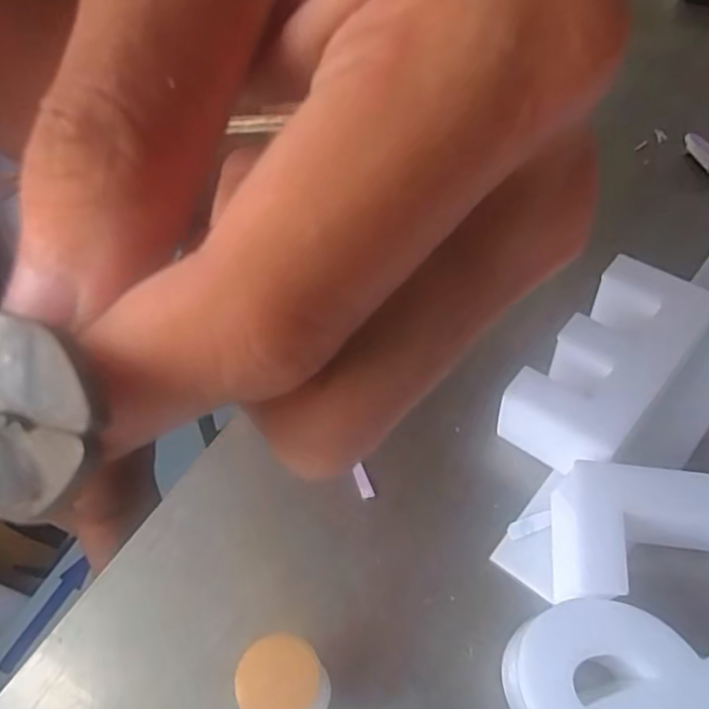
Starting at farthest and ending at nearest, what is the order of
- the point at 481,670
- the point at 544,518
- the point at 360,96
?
1. the point at 544,518
2. the point at 481,670
3. the point at 360,96

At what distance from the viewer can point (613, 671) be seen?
8.89 inches

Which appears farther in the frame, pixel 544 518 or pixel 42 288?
pixel 544 518

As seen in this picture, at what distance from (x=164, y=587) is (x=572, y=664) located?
7.37 inches

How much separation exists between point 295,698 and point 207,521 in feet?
0.348

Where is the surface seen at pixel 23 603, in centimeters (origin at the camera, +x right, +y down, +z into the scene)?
(-52.3, 39.7, 92.9)

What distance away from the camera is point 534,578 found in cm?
28.1

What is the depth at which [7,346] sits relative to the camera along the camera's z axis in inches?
2.38

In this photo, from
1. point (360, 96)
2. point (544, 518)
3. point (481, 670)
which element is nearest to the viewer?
point (360, 96)

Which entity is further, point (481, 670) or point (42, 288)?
point (481, 670)

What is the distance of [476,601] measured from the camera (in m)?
0.280

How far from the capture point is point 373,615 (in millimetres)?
278

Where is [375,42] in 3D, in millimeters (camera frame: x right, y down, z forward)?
(2, -30, 63)

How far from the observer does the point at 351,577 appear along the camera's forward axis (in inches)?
11.26

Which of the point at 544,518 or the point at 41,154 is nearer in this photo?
the point at 41,154

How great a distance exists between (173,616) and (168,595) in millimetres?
10

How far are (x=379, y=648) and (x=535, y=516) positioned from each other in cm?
9.9

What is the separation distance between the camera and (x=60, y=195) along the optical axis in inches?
2.63

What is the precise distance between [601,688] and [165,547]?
205 mm

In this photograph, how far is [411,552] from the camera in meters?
0.294

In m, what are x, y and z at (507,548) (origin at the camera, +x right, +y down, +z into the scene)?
(0.074, 0.096, 0.290)

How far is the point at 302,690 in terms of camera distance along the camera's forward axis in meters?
0.224

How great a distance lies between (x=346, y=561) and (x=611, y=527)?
0.121m
